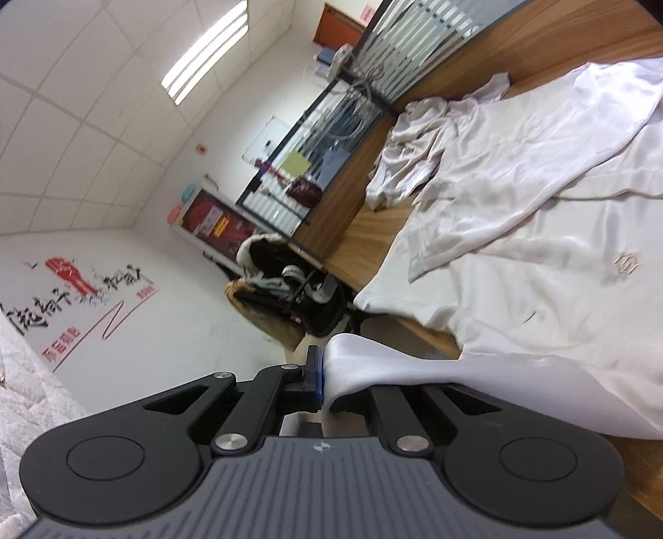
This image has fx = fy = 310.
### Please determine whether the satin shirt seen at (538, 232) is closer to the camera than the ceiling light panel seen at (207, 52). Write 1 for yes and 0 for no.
1

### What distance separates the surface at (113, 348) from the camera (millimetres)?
Estimated at 1724 mm.

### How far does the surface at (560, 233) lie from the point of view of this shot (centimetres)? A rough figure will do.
Close to 24 cm.

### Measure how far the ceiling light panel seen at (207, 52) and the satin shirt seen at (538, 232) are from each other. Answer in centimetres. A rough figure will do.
Roughly 380 cm in a straight line.

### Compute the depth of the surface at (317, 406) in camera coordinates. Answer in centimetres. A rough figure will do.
About 9 cm.

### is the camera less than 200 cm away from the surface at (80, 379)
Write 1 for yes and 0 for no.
1

